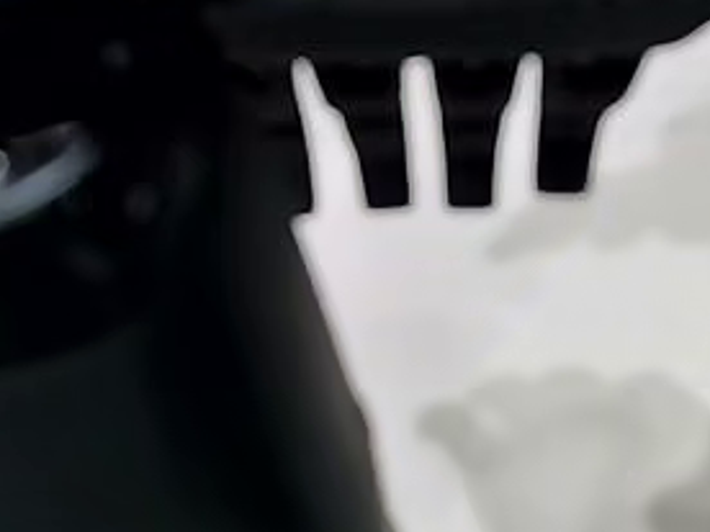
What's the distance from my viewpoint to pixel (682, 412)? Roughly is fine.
Close to 0.22 m.
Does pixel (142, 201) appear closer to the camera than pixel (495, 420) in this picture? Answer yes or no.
yes
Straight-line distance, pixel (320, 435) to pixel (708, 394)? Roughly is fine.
My estimate is 0.18 m.
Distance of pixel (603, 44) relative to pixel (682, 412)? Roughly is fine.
The distance is about 0.18 m.
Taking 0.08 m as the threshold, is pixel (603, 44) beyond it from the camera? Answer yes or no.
no
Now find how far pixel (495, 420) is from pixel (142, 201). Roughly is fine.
The distance is about 0.21 m.
